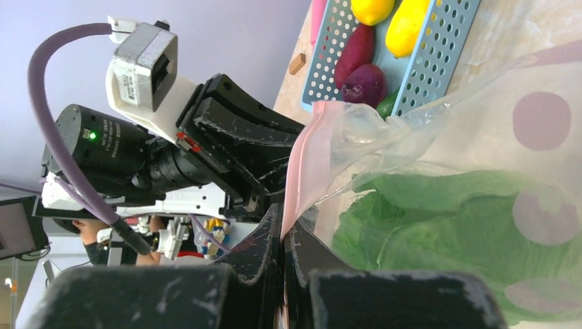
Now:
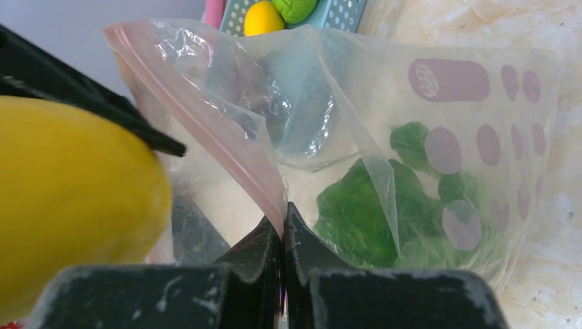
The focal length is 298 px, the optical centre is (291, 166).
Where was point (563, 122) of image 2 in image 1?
out of view
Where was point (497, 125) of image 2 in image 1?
out of view
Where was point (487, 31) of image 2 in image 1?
out of view
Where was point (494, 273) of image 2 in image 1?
out of view
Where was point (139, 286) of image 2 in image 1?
on the gripper
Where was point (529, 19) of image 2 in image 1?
out of view
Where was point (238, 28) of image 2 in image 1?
[345, 4]
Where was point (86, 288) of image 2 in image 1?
on the gripper
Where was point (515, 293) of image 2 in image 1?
out of view
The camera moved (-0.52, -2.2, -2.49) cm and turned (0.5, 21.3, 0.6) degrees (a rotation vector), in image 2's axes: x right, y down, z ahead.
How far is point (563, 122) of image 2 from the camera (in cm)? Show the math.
In image 1: out of view, so can't triangulate
Depth by eye ~ 27.2 cm
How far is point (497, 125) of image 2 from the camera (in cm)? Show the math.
In image 1: out of view, so can't triangulate
Depth by eye ~ 28.5 cm
